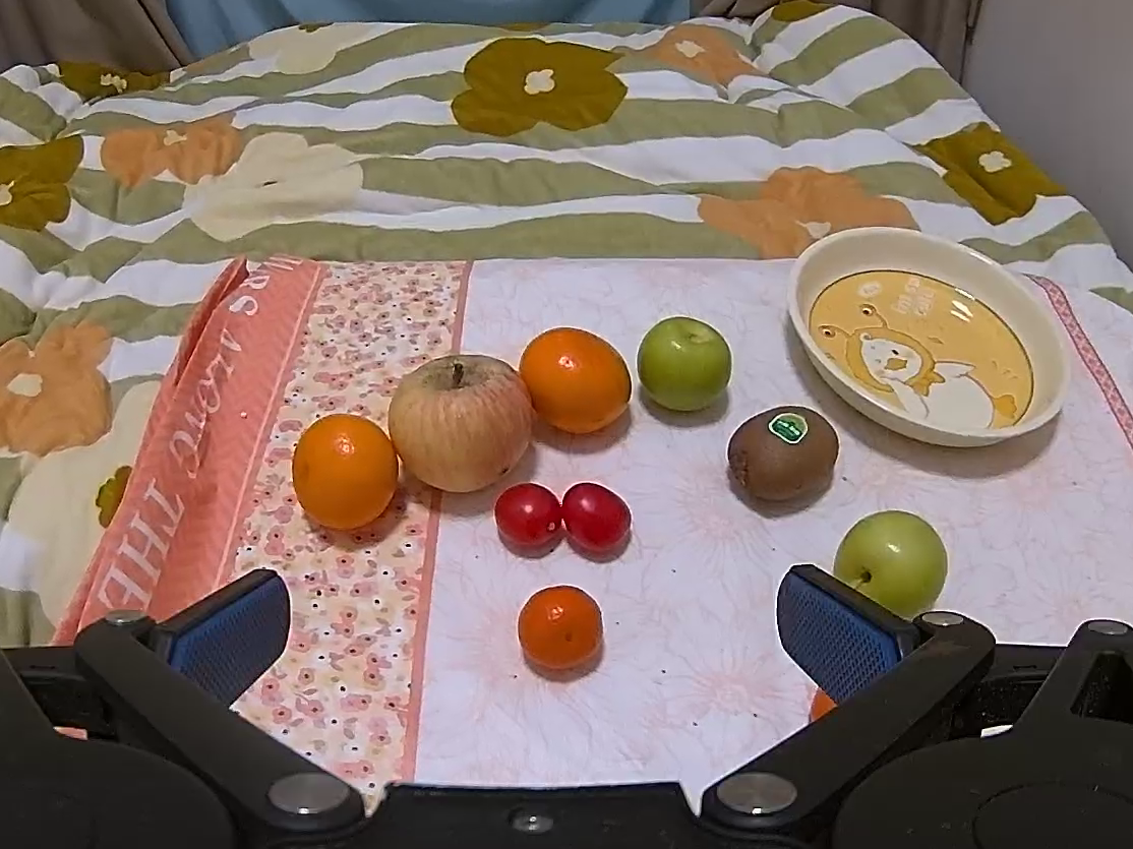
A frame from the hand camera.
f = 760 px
Going straight from the tan apple at column 463, row 415 to the orange fruit at column 576, row 378 covers 6.8 centimeters.
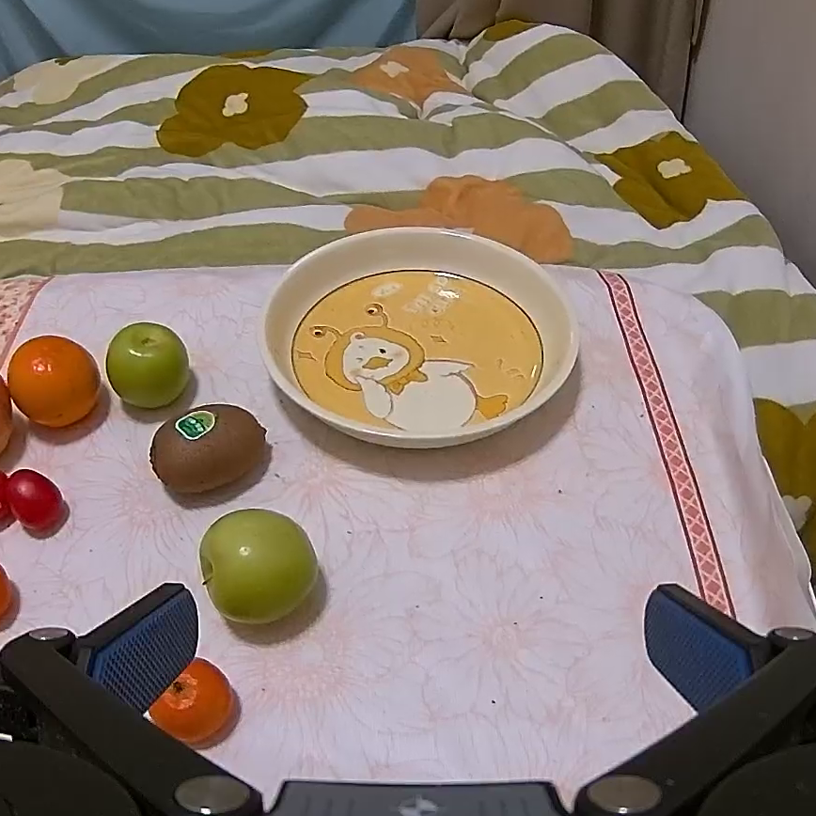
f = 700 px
Going straight from the kiwi at column 209, row 447 to the cream plate at column 407, row 337 covers 16.0 centimeters.
